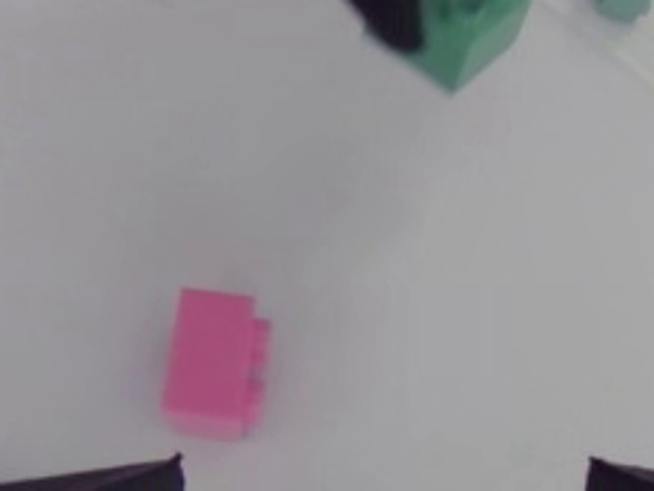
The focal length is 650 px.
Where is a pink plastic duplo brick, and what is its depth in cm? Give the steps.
Position in the image: (225, 337)
Endpoints: (171, 360), (262, 371)
Size in the image = √((262 - 171)² + (371 - 360)²) = 92 px
True size ≈ 2.2 cm
Distance from the camera = focal length · true size / size in the image = 650 · 2.2 / 92 = 15.5 cm
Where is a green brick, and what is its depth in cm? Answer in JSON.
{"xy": [471, 1], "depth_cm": 15.4}
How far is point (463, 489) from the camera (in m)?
0.184
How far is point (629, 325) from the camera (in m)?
0.214
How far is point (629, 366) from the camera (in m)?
0.209
